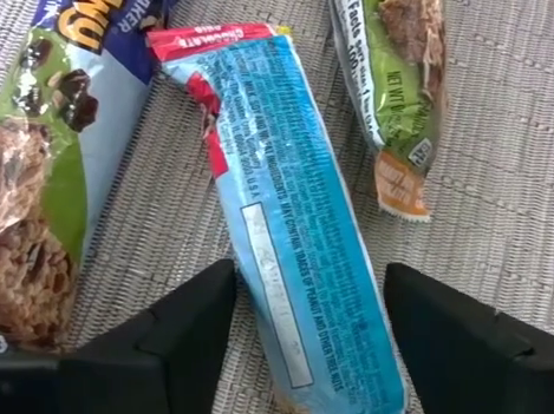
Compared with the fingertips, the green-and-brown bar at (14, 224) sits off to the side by 71 mm left.
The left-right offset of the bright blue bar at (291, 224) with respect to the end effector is 8 mm left.
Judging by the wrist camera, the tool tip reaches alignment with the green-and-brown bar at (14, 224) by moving up.
